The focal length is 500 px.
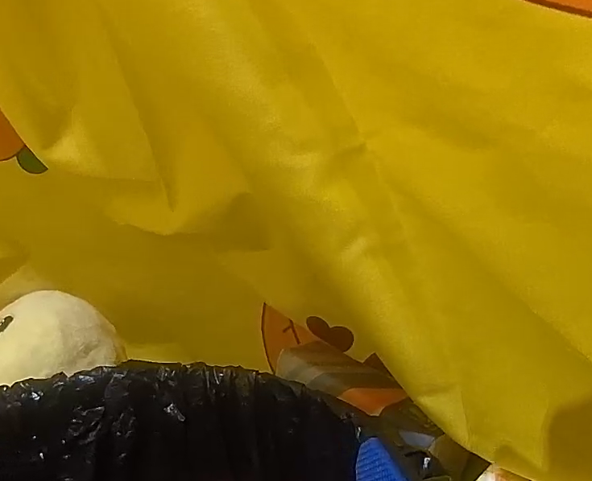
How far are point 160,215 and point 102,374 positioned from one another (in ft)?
0.490

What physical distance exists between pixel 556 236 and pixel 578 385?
7.3 centimetres

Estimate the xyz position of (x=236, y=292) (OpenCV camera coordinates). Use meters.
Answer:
(-0.055, 0.048, 0.455)

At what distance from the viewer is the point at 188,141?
334 millimetres

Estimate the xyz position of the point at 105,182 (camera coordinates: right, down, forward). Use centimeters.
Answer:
(-14.8, -4.8, 37.2)

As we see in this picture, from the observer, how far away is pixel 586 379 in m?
0.183

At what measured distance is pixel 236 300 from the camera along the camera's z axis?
0.461 meters

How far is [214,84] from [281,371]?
246mm

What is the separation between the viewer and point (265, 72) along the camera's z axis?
209 mm

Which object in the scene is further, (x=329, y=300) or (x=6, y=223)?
(x=6, y=223)

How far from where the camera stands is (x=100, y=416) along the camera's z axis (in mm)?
263

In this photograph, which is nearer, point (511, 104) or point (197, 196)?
point (511, 104)

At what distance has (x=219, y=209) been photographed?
344mm

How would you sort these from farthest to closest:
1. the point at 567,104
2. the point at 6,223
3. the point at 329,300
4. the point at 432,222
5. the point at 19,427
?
the point at 6,223, the point at 329,300, the point at 19,427, the point at 432,222, the point at 567,104

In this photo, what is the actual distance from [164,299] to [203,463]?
22.6cm

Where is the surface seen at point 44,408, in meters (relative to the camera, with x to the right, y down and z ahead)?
(-0.142, 0.095, 0.247)

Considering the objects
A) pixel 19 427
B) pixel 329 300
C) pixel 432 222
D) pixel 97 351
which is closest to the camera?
pixel 432 222

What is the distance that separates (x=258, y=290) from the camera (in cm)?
38.9

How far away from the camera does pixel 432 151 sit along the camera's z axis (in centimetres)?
19.1

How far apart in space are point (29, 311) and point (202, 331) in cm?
18.2

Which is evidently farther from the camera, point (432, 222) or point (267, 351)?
point (267, 351)

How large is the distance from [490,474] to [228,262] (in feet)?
0.840

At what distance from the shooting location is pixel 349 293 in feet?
0.814
